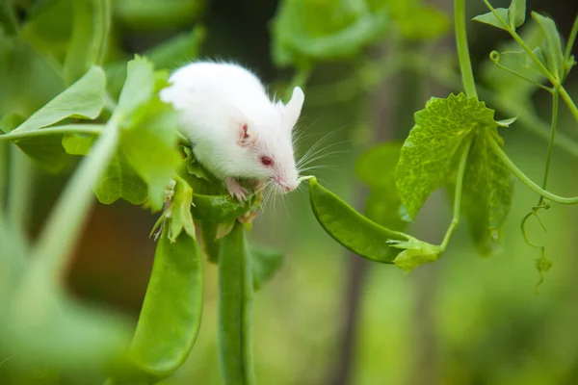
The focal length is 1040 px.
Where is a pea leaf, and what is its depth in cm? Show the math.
Position in the image: (142, 141)
Edge pixels: (136, 202), (149, 62)
Apparent size = √((149 - 136)² + (202 - 62)²) = 141 px
Actual size ≈ 4.1 cm
Depth = focal length · actual size / apparent size = 1040 · 4.1 / 141 = 30.2 cm
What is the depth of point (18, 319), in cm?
25.3
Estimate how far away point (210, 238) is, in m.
0.394
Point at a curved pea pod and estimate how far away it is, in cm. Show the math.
Position in the image: (170, 307)
Edge pixels: (155, 378), (184, 232)
Apparent size = √((184 - 155)² + (378 - 232)²) = 149 px
Actual size ≈ 4.8 cm
Depth = focal length · actual size / apparent size = 1040 · 4.8 / 149 = 33.5 cm
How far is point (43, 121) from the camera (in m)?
0.336
